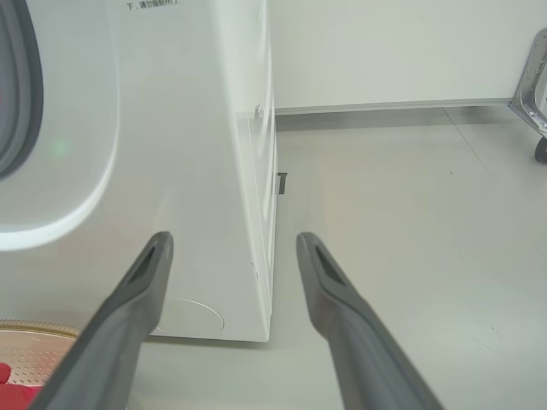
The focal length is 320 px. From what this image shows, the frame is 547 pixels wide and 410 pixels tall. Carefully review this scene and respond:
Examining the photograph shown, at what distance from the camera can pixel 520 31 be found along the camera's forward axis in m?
0.693

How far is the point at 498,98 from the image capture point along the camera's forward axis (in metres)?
0.794

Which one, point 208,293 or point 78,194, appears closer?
point 78,194

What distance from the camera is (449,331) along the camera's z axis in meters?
0.446

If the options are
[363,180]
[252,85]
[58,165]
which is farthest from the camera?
[363,180]

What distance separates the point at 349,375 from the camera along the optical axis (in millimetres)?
68

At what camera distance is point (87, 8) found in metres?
0.171

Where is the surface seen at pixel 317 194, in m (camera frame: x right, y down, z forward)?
(0.087, -0.022, 0.674)

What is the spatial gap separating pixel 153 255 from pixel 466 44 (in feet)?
2.736

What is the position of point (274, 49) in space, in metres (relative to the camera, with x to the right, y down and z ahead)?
(0.000, -0.348, 0.723)

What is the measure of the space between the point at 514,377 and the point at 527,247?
23.3cm

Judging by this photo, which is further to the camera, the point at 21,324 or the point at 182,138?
the point at 21,324

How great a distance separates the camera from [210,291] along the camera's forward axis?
13.00 inches

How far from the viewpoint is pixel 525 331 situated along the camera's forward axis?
0.444 metres

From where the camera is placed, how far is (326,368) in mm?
406

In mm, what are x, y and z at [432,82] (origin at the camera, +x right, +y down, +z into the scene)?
(352, -276, 770)

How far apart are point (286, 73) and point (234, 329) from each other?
0.601 m

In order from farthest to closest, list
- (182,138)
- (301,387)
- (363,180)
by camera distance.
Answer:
(363,180) → (301,387) → (182,138)

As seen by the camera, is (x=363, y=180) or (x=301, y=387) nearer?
(x=301, y=387)

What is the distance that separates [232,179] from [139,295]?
6.56 inches

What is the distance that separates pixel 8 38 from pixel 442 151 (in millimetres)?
796

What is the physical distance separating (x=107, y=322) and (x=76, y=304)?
378 mm

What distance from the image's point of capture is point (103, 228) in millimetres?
269
